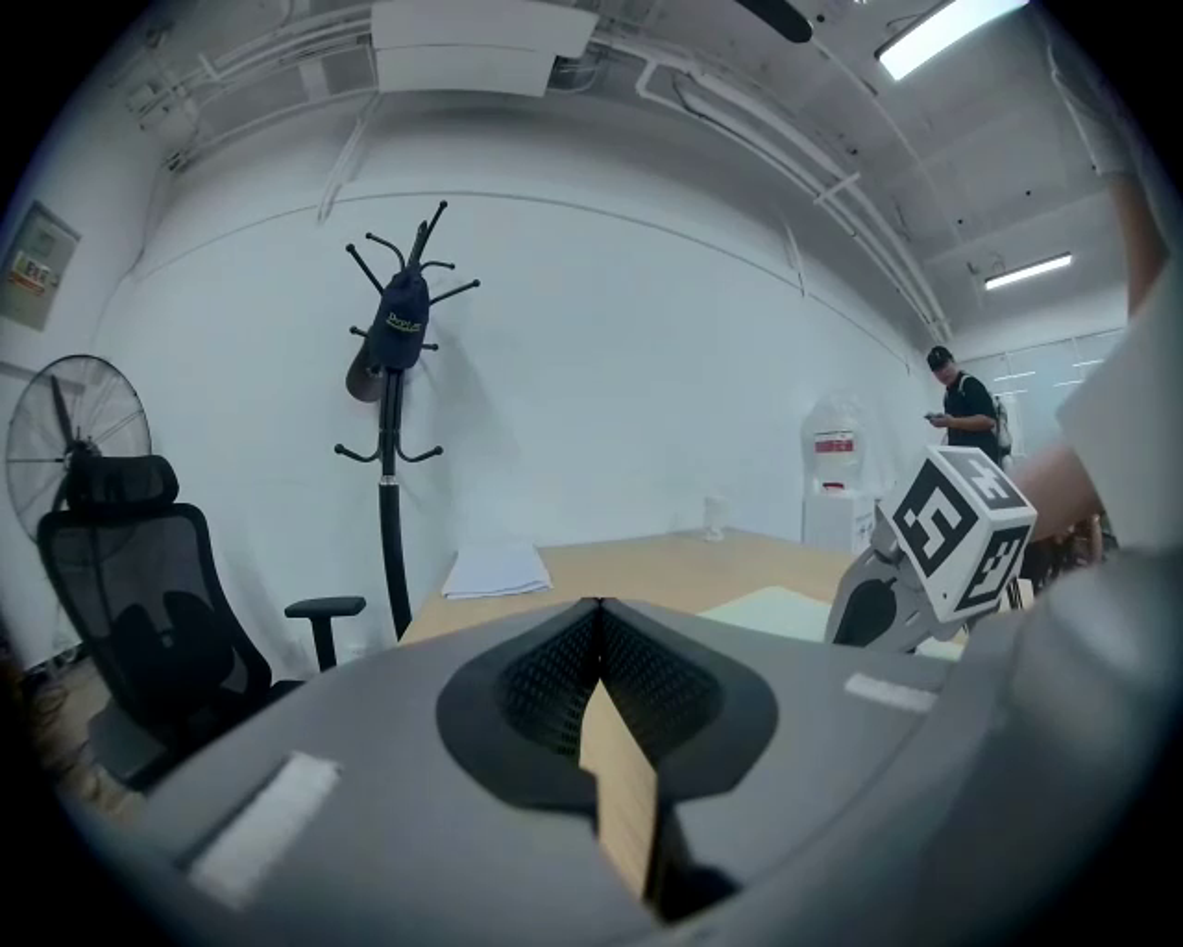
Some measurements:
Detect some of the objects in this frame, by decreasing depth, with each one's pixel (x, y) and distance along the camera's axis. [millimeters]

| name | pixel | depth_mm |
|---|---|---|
| white paper stack | [503, 568] | 589 |
| black coat rack | [394, 341] | 525 |

